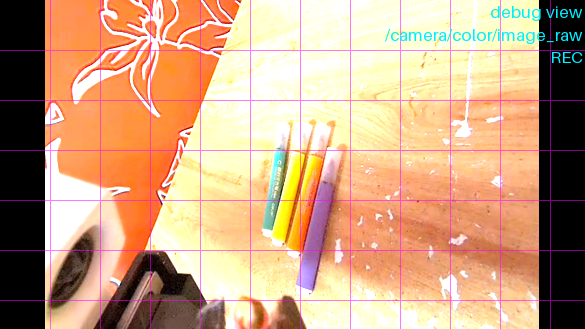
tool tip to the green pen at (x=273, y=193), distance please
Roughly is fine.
about 29 centimeters
